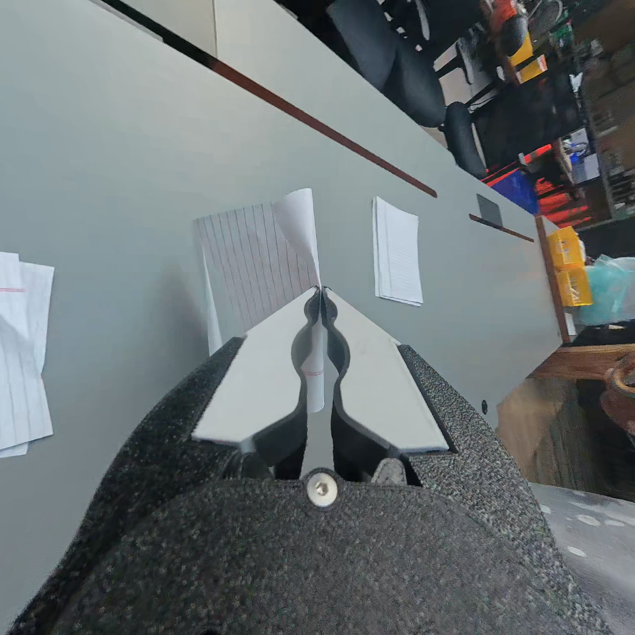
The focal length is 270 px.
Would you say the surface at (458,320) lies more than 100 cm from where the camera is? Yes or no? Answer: no
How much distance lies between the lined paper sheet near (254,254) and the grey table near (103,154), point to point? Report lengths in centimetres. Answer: approx. 18.7 cm
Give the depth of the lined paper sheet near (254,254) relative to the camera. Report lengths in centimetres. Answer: approx. 16.7 cm
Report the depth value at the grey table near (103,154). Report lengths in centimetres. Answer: approx. 22.9 cm
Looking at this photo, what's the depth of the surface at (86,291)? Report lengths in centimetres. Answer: approx. 20.8 cm
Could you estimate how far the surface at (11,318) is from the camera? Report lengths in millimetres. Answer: approx. 180 mm
